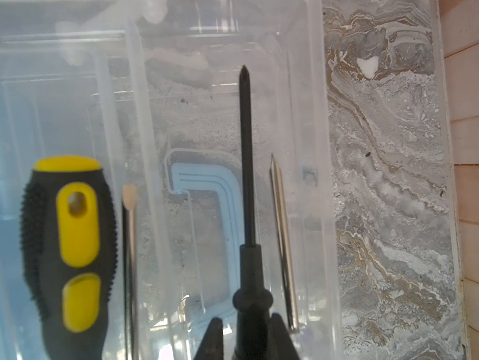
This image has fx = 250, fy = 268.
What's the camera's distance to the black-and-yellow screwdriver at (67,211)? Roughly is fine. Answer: 72 millimeters
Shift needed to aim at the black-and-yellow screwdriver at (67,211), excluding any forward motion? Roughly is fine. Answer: 48 millimeters to the left; 49 millimeters up
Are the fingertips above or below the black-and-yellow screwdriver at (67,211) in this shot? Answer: below
